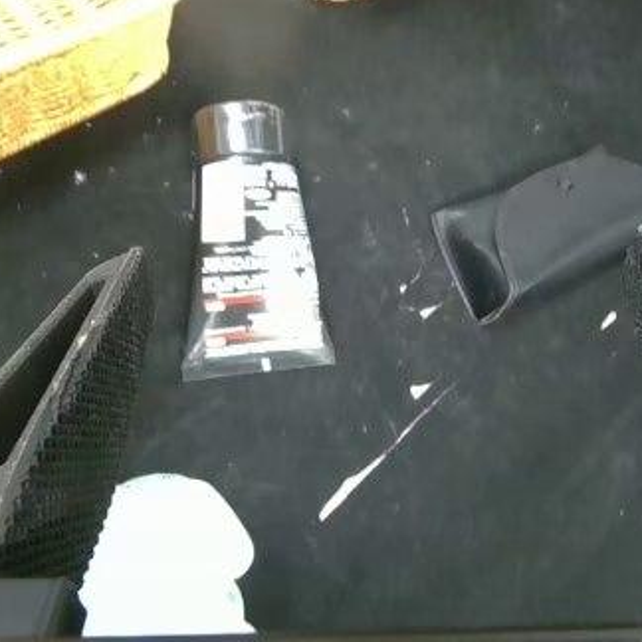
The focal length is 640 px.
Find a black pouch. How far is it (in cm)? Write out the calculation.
Position in the image: (528, 236)
Edge pixels: (537, 174), (588, 273)
Size in the image = sqrt((588 - 537)^2 + (273 - 174)^2) = 111 px
Actual size: about 6.8 cm
Distance from the camera = focal length * actual size / size in the image = 640 * 6.8 / 111 = 39.2 cm
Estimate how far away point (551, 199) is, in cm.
38.0
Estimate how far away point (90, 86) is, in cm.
30.5
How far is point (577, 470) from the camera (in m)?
0.352
